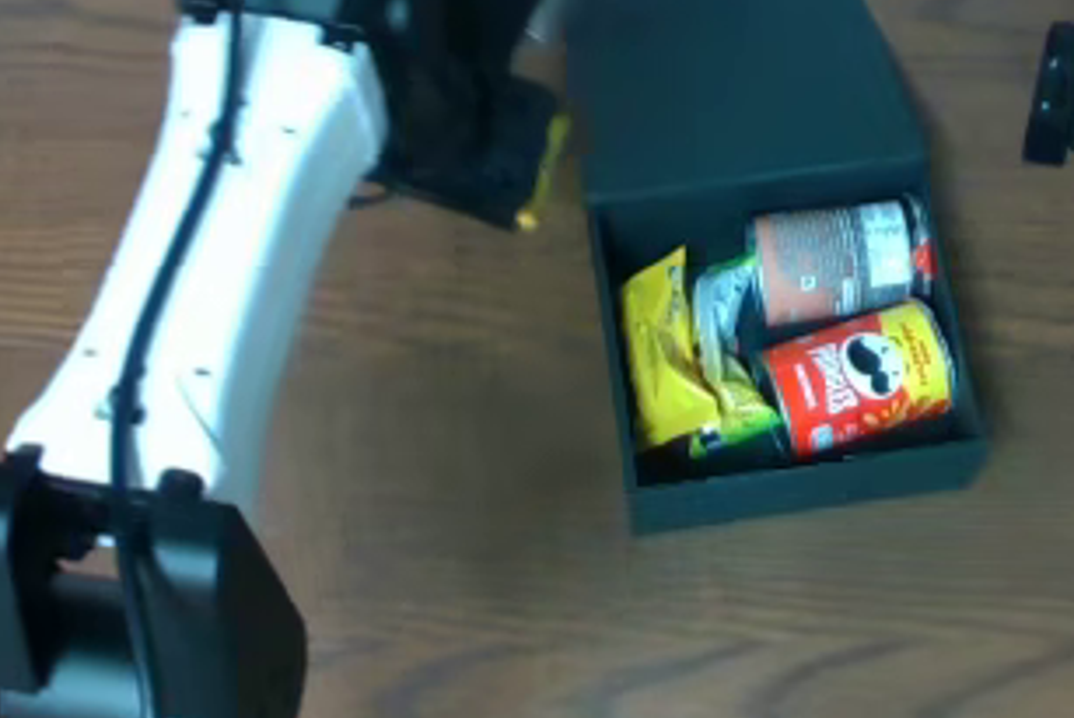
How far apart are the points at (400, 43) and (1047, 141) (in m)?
0.339
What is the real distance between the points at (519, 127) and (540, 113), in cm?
1.2
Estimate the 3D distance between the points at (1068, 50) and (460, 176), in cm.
29.9
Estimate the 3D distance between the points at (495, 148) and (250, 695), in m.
0.317
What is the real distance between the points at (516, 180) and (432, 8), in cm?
13.5
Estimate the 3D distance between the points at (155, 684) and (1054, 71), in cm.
50.9
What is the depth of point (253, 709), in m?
0.509
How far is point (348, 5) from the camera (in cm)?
54.7
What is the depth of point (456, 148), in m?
0.714
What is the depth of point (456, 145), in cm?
71.2
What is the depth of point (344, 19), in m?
0.544
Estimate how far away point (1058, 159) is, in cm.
77.4
